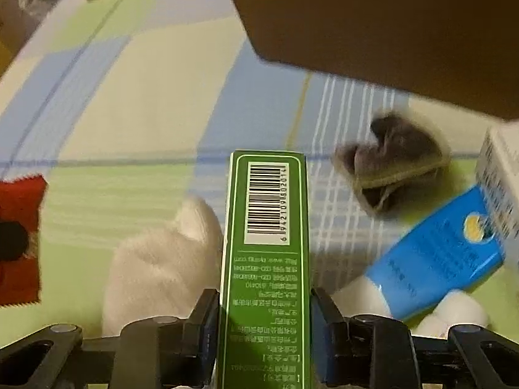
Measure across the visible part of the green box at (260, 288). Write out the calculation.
Real size ~ 2.7 cm
Edge pixels: (221, 288), (309, 288)
Apparent size = 309 - 221 = 88 px
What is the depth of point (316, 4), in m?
0.280
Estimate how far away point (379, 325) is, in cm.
9.3
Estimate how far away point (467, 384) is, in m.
0.070
